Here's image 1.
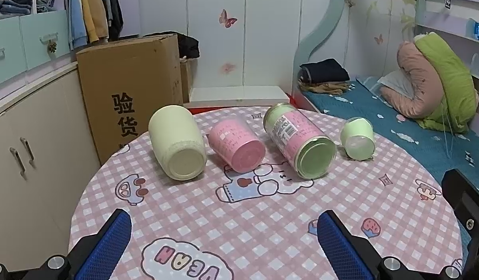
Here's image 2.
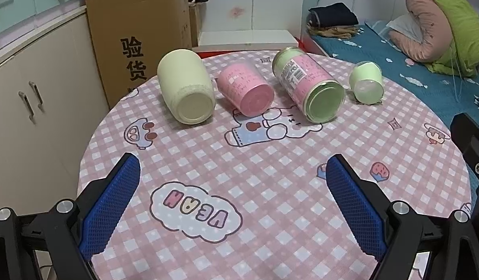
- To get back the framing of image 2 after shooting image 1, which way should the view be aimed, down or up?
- down
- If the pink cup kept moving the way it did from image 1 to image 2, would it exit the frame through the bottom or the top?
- the top
